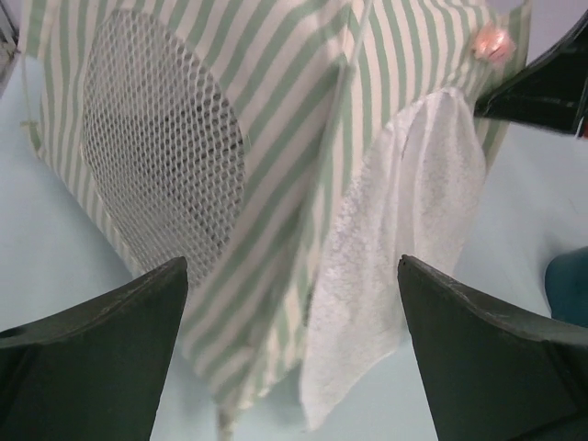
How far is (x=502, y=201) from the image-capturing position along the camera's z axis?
0.55 metres

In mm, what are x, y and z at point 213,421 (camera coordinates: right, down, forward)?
(-78, 185, 332)

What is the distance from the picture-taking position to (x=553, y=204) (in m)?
0.57

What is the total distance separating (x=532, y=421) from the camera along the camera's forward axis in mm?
69

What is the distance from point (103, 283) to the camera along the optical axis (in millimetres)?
374

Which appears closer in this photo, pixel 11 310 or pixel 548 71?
pixel 548 71

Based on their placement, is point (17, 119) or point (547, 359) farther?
point (17, 119)

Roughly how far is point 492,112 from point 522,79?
0.03m

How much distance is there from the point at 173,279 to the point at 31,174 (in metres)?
0.41

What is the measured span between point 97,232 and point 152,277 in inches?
13.22

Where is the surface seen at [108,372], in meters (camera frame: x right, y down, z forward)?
(-0.046, 0.037, 0.087)

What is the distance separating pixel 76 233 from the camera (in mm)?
396

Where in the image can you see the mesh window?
(161, 148)

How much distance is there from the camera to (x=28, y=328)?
0.251 feet

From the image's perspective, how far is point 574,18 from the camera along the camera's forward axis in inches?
25.56

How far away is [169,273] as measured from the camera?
0.419 ft

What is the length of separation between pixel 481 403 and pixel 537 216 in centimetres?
57.3

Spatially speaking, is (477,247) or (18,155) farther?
(477,247)
